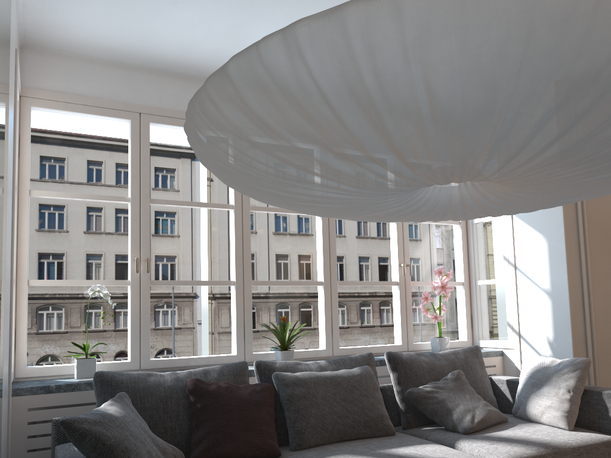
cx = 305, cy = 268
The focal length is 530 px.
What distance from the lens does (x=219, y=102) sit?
109 cm

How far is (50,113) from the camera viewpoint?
35.9m

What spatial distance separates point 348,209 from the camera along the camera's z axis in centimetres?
157

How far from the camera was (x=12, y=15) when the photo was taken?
241 centimetres

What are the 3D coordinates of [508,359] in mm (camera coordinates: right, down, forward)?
(1610, 726, 4194)

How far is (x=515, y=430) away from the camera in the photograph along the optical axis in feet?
9.95

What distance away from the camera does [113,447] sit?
2.16 meters

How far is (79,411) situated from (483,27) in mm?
2747

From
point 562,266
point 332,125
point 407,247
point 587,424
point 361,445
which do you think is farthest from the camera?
point 407,247

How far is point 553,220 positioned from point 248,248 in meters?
2.22

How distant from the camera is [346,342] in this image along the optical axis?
5224cm

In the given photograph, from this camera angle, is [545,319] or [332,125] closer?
[332,125]

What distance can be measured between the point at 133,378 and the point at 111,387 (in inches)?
4.7

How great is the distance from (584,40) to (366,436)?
2.49 metres

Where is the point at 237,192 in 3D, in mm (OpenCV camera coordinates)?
(-472, -528, 3676)

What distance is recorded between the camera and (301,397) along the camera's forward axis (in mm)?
2872

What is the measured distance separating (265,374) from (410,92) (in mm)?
2333

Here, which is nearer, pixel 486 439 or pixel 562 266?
pixel 486 439

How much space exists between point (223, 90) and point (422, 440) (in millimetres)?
2408

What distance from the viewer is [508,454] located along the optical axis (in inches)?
104

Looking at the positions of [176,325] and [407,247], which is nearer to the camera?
[407,247]

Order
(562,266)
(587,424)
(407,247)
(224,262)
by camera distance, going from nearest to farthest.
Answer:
(587,424) → (562,266) → (407,247) → (224,262)

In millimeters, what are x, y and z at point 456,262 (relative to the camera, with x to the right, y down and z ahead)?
(9060, -395, 31730)
